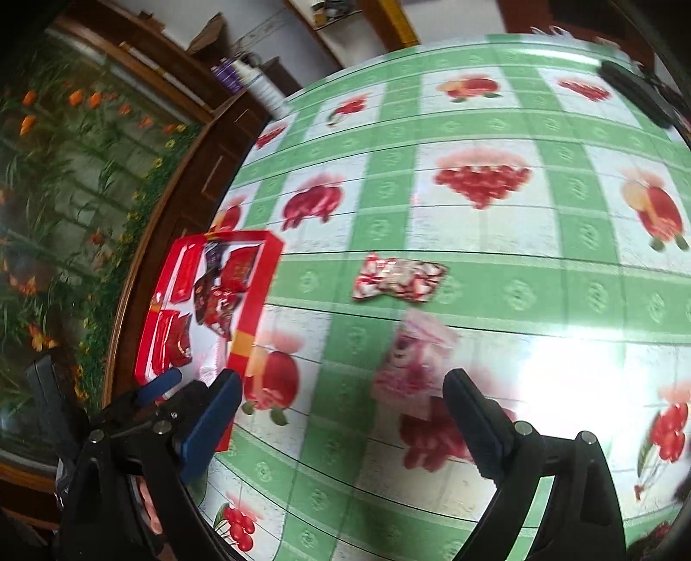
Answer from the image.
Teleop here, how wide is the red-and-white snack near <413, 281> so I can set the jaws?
To grasp the red-and-white snack near <413, 281>, the gripper must open about 32 millimeters.
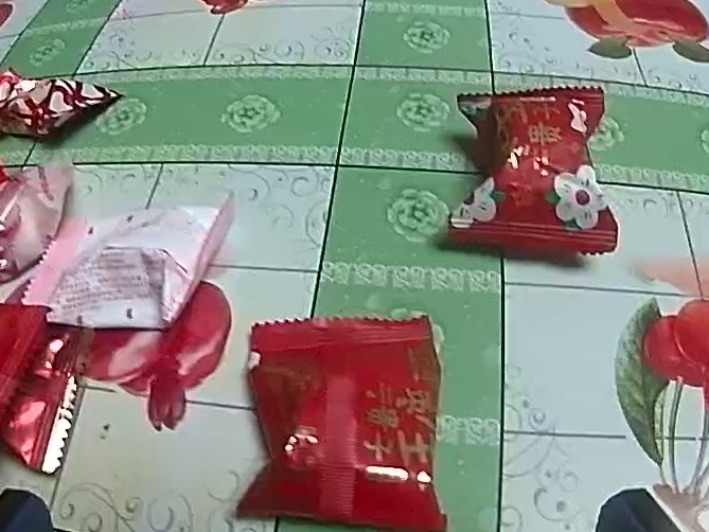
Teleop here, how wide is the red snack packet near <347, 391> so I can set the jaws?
To grasp the red snack packet near <347, 391>, the gripper must open about 46 millimeters.
